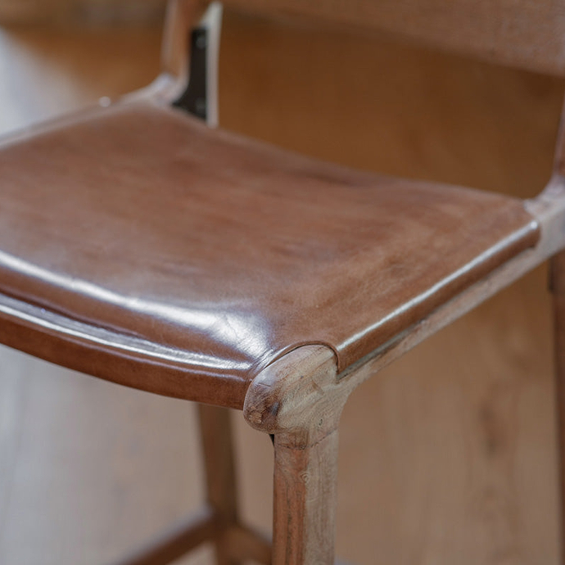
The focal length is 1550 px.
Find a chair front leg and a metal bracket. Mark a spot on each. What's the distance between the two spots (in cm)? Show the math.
Chair front leg: at (305, 500), depth ≈ 95.8 cm
Metal bracket: at (196, 77), depth ≈ 142.2 cm
Gap in the image plane ≈ 33.0 cm
Depth gap = 142.2 − 95.8 = 46.4 cm
Total distance = √(gap in the image plane² + depth gap²) = √(33.0² + 46.4²) = 56.9 cm
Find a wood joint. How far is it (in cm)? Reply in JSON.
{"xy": [297, 397], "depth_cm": 92.4}
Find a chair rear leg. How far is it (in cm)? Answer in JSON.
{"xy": [219, 473], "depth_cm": 149.8}
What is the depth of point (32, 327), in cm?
102.1
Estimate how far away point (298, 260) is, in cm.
104.1
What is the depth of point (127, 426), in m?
1.909
